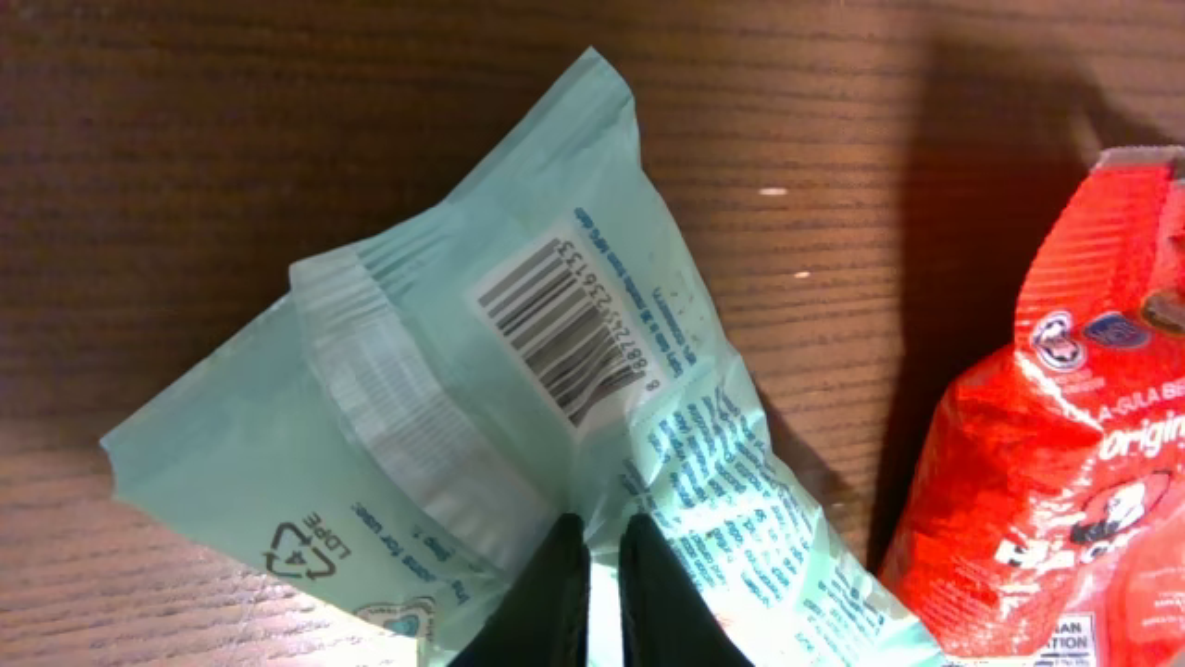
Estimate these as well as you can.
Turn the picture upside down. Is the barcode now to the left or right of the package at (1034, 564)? Right.
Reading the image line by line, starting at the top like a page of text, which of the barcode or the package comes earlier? The barcode.
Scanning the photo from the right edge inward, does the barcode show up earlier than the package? No.
